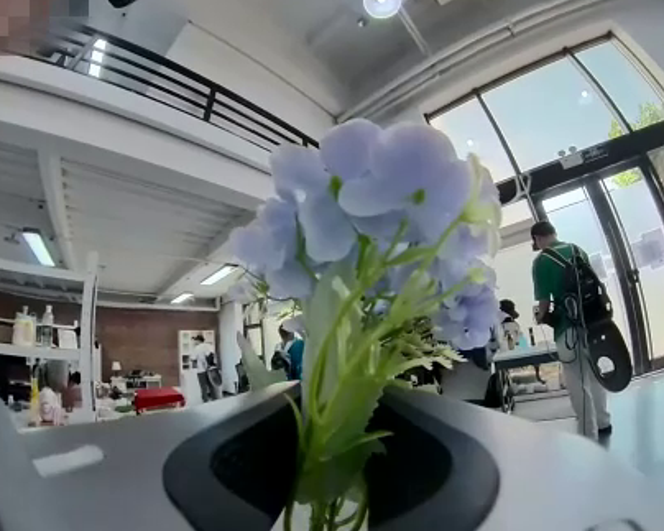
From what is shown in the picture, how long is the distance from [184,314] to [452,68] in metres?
7.262

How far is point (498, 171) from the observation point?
2846 millimetres

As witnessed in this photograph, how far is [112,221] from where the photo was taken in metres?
2.365

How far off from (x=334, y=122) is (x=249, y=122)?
81.24 inches

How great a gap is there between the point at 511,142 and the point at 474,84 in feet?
3.946

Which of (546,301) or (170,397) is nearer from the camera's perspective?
(546,301)

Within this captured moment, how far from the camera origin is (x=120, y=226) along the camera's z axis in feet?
8.199

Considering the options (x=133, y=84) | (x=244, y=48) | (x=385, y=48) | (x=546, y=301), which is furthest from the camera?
(x=385, y=48)

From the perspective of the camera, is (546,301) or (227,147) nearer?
(546,301)

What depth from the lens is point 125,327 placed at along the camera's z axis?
4453 mm

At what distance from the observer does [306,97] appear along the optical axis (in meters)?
3.638

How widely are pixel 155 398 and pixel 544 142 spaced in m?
6.253

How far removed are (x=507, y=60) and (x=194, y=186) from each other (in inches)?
172.53

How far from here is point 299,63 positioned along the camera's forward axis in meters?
3.442

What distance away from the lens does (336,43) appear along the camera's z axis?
3392 millimetres

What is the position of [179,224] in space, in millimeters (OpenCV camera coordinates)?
(-1846, -491, 2744)

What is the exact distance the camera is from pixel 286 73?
10.696ft

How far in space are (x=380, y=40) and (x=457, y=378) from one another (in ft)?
17.344

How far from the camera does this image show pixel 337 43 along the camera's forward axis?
11.131 ft

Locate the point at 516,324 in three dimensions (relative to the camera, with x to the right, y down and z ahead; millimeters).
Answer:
(1889, 618, 2160)

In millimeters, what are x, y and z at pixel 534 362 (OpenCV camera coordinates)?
(1629, 794, 1595)

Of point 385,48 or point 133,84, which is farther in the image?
point 385,48

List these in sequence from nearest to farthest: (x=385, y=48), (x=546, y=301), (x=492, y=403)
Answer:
(x=546, y=301) < (x=492, y=403) < (x=385, y=48)
